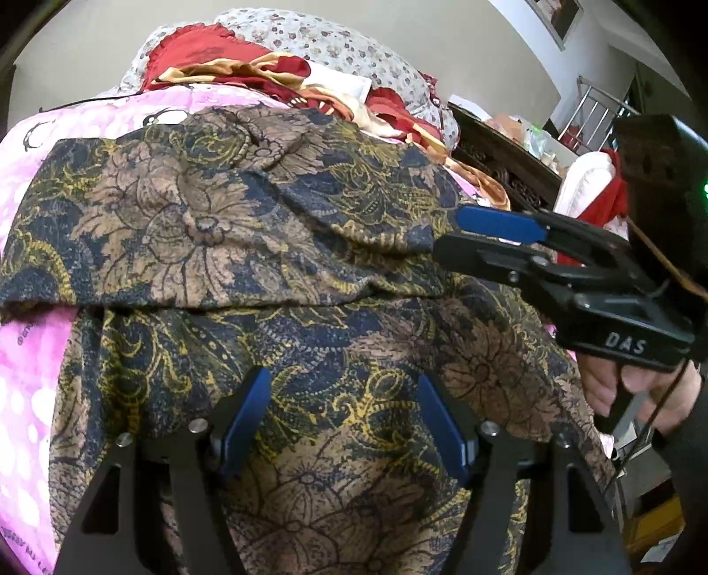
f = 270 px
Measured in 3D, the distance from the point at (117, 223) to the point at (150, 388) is 81 millimetres.
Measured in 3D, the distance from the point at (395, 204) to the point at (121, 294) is 244 millimetres.
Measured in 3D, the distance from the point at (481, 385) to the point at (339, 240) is 138 millimetres.
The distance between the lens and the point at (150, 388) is 83 millimetres.
